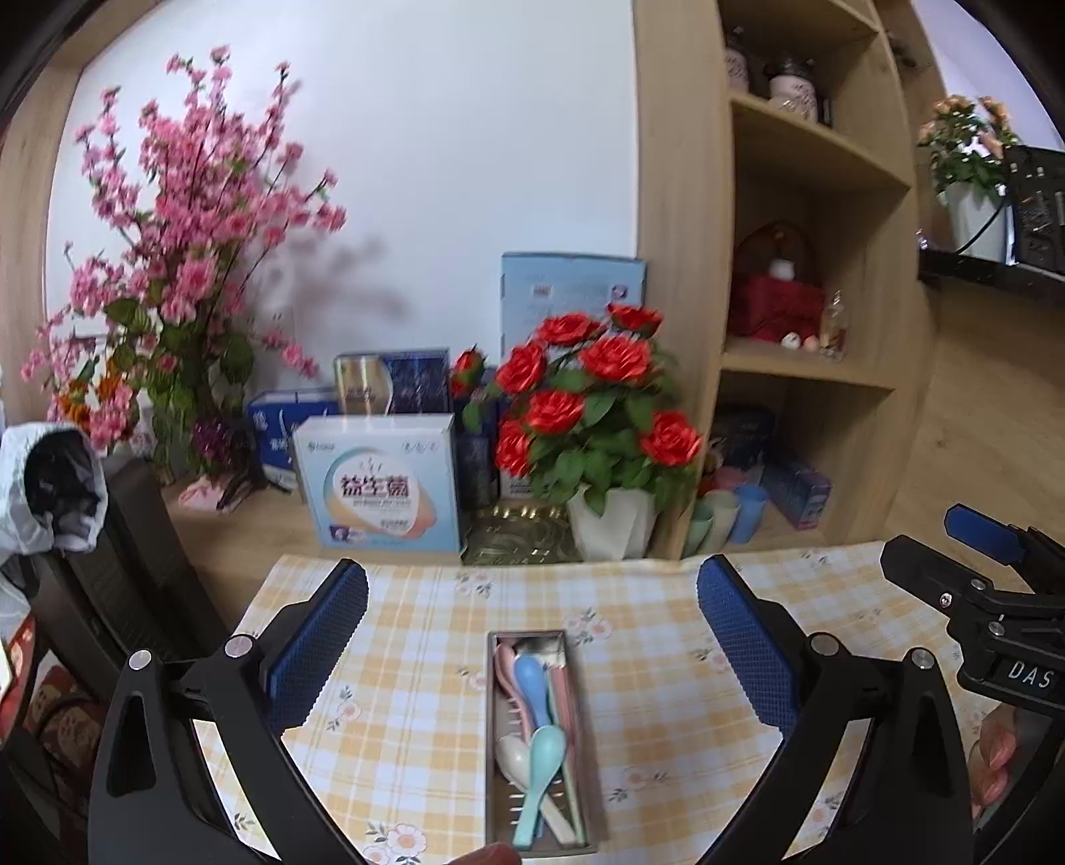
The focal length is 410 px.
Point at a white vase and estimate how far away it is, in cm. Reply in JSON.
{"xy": [616, 535], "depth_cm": 61.6}
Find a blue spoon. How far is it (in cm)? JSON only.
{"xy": [530, 680], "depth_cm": 42.7}
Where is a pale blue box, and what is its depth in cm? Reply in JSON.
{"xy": [379, 476], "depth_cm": 64.3}
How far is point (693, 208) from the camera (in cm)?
48.7
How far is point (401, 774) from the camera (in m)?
0.309
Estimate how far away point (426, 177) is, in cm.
70.3
